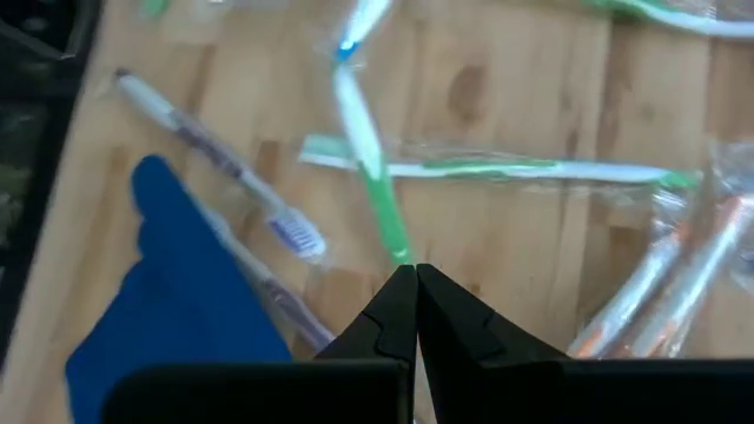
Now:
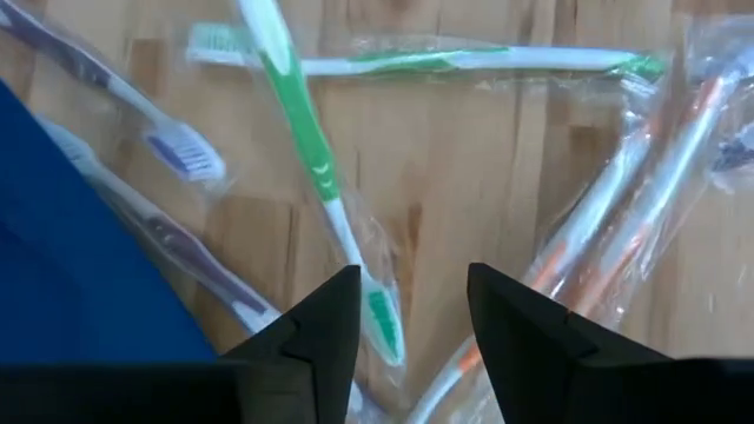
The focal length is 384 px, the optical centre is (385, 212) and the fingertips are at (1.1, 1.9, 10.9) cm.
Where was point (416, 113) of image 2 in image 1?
[477, 211]
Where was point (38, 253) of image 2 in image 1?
[187, 303]
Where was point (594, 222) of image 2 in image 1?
[626, 313]
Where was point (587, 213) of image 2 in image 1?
[620, 306]
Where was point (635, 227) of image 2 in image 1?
[662, 323]
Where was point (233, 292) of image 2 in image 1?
[322, 341]
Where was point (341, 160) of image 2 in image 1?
[414, 245]
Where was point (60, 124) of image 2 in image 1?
[205, 202]
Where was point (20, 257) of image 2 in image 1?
[175, 304]
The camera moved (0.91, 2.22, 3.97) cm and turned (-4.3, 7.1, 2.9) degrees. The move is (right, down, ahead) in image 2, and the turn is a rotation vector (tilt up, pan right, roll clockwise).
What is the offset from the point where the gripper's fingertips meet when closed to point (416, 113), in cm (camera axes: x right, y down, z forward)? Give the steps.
Same point in image 1: (477, 211)
Lens distortion: small
Without the rotation = (477, 211) rotated by (4.3, -7.1, -2.9) degrees = (427, 179)
Shift in y = 179 - 113 = 66 px
Pixels from centre = 179 - 212 = -33 px
Depth = (focal length * move down - pixels from centre * move ahead) / shift = (384 * 2.22 - (-33) * 3.97) / 66 = (852.48 - (-131.01)) / 66 = 983.49 / 66 = 14.9 cm
Right of the camera = (x - centre x) * depth / focal length = (416 - 385) * 14.9 / 384 = 1.2 cm
Down from the camera = (y - centre y) * depth / focal length = (113 - 212) * 14.9 / 384 = -3.8 cm
Offset = (right, down, depth) - fingertips = (1.2, -3.8, 14.9) - (1.1, 1.9, 10.9) = (0.1, -5.7, 4.0) cm
Would the fingertips close on that exact spot? no
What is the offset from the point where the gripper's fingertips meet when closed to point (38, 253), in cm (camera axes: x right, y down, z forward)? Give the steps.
Same point in image 1: (187, 303)
Lens distortion: small
Without the rotation = (187, 303) rotated by (4.3, -7.1, -2.9) degrees = (131, 290)
Shift in x = 131 - 38 = 93 px
Pixels from centre = 131 - 385 = -254 px
Depth = (focal length * move right - pixels from centre * move ahead) / shift = (384 * 0.91 - (-254) * 3.97) / 93 = (349.44 - (-1008.38)) / 93 = 1357.82 / 93 = 14.6 cm
Right of the camera: about -13.4 cm
Down from the camera: about 1.6 cm
Offset = (right, down, depth) - fingertips = (-13.4, 1.6, 14.6) - (1.1, 1.9, 10.9) = (-14.5, -0.3, 3.7) cm
Would the fingertips close on that exact spot? no
